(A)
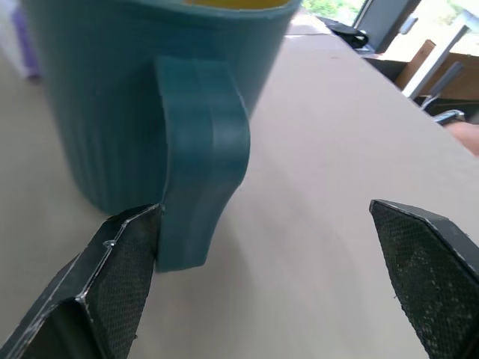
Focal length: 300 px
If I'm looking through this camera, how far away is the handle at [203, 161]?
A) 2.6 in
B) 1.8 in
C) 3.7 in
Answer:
A) 2.6 in
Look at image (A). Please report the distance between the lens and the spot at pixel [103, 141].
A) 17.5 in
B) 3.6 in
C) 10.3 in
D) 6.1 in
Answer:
B) 3.6 in
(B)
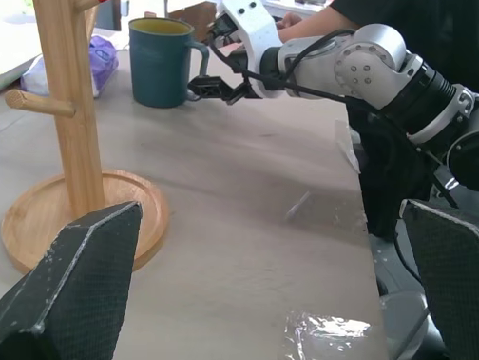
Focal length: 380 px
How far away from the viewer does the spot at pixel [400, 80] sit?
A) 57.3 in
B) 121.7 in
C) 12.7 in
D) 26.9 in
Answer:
C) 12.7 in
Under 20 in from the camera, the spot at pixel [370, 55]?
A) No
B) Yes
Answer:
B) Yes
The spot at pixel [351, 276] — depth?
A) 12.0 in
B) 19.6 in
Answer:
A) 12.0 in
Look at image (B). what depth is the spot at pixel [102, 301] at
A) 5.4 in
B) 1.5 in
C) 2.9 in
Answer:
C) 2.9 in
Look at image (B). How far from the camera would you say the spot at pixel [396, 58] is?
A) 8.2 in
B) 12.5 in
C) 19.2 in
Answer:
B) 12.5 in
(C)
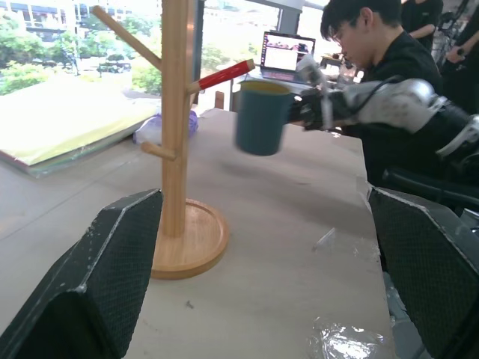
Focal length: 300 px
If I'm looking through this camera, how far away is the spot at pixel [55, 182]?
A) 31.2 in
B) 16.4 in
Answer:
B) 16.4 in
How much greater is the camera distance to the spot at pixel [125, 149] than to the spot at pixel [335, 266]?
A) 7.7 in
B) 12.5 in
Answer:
A) 7.7 in
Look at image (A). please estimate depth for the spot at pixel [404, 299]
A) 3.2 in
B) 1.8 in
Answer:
A) 3.2 in
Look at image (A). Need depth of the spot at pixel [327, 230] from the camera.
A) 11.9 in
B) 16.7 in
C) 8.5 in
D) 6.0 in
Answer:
D) 6.0 in
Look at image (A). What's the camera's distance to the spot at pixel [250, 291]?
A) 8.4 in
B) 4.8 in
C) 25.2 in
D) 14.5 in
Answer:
B) 4.8 in
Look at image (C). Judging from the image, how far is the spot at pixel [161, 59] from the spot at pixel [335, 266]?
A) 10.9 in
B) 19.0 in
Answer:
A) 10.9 in
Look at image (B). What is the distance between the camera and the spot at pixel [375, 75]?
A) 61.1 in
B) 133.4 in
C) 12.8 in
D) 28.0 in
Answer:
C) 12.8 in
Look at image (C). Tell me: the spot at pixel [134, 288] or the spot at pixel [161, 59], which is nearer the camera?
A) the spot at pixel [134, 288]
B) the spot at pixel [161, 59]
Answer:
A) the spot at pixel [134, 288]
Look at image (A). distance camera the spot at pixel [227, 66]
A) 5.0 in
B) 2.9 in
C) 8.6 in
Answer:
B) 2.9 in
